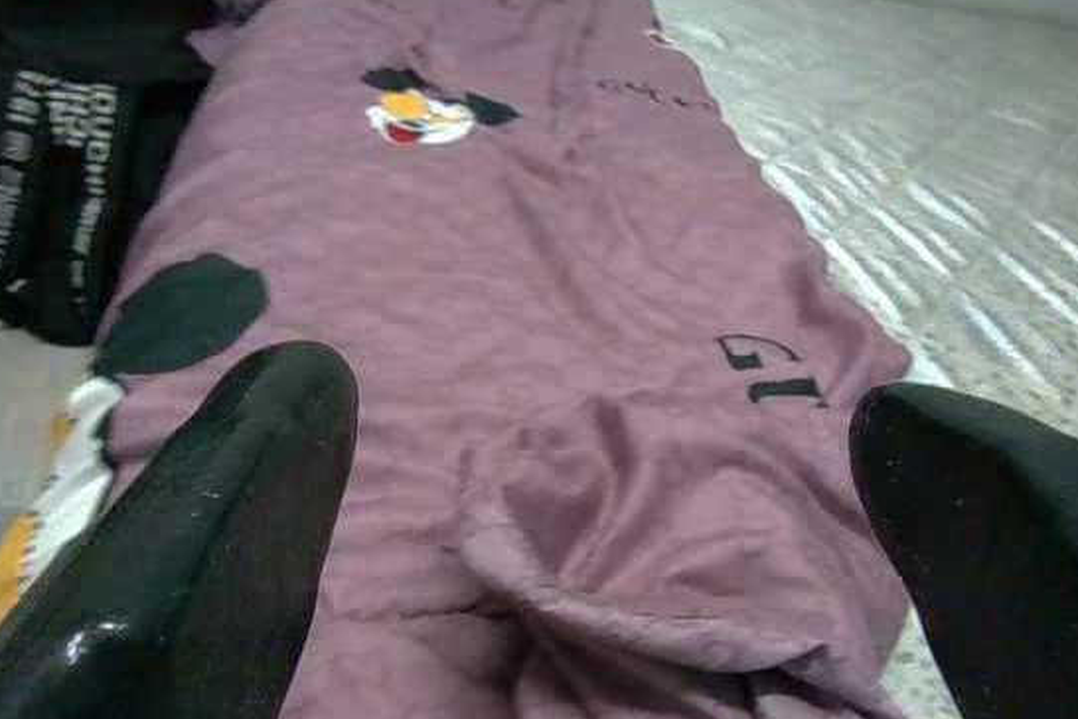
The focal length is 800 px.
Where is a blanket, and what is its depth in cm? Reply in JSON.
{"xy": [615, 601], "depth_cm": 20.8}
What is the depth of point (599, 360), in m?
0.41
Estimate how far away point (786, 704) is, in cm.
19.7
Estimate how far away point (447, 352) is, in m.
0.40
